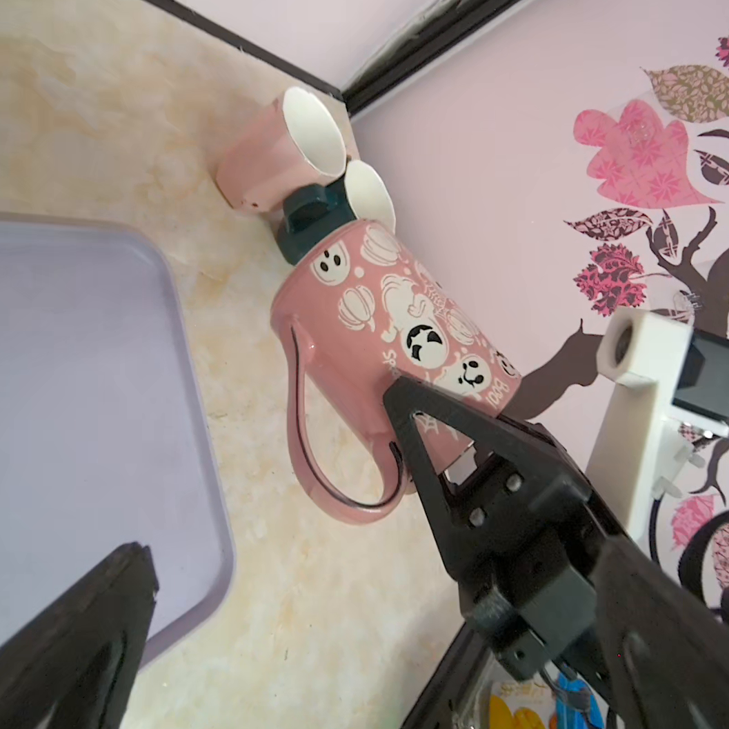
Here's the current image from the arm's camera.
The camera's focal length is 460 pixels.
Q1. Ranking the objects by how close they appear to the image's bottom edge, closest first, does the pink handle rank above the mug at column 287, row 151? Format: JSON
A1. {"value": "yes"}

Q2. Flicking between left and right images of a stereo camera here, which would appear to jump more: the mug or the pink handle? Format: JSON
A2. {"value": "the pink handle"}

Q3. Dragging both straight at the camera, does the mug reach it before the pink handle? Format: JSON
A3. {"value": "no"}

